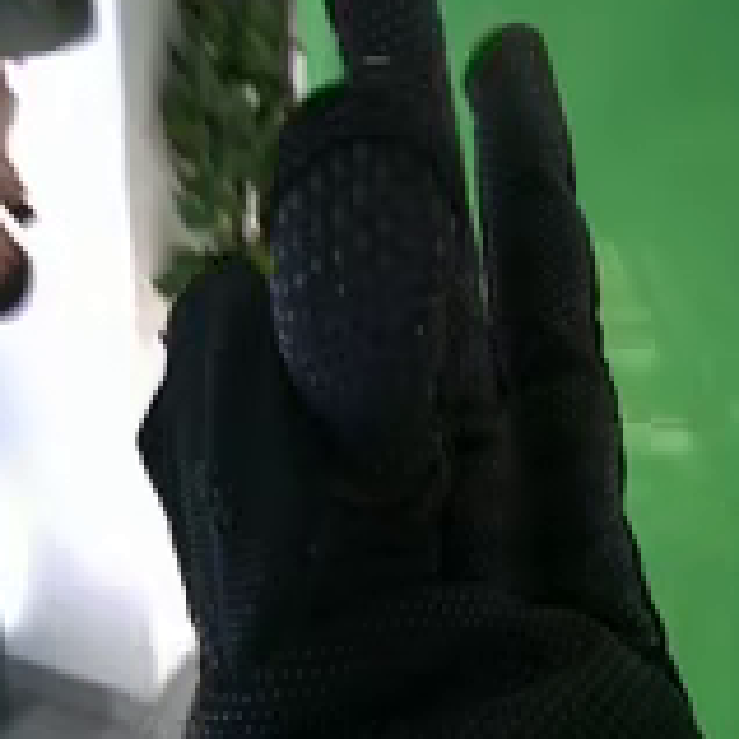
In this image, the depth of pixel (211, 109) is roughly 265 centimeters.
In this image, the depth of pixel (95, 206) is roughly 264 centimeters.
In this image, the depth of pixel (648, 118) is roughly 104 centimeters.
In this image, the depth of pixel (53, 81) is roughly 263 centimeters.
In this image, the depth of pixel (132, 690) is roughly 289 centimeters.
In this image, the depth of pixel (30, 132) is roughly 270 centimeters.
